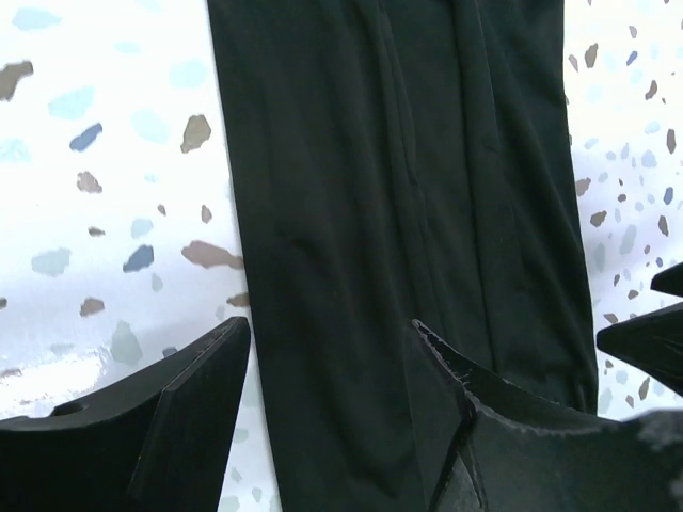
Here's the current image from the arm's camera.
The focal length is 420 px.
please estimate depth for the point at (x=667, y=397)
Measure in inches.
Maybe 14.3 in.
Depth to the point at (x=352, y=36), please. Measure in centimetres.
22.2 cm, roughly.
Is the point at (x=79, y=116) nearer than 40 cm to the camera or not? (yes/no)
yes
